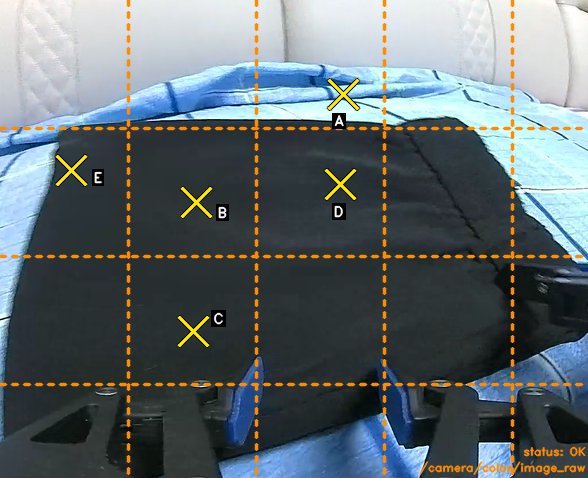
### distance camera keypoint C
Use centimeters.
16 centimeters.

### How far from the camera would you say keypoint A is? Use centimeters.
55 centimeters.

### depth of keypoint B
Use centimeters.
22 centimeters.

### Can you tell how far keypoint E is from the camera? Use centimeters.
24 centimeters.

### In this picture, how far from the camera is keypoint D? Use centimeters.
25 centimeters.

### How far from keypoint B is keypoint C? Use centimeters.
8 centimeters.

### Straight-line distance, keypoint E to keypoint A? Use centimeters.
40 centimeters.

